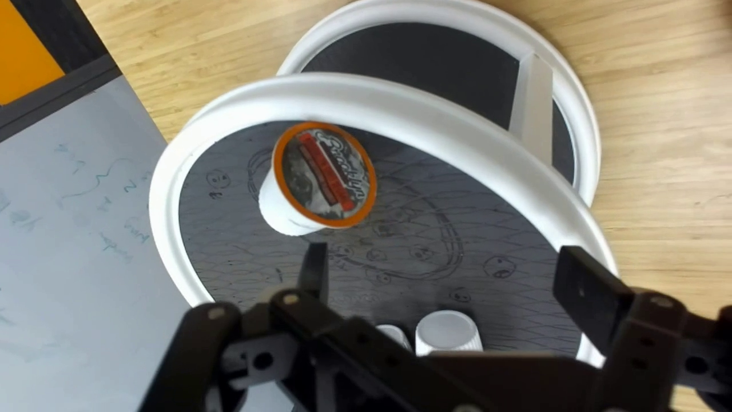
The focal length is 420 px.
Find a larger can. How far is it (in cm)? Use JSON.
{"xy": [448, 328], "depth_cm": 24.4}
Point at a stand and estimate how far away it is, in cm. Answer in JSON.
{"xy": [400, 109], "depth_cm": 18.1}
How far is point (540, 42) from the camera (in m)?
0.295
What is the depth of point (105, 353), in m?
0.912
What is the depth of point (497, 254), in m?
0.218
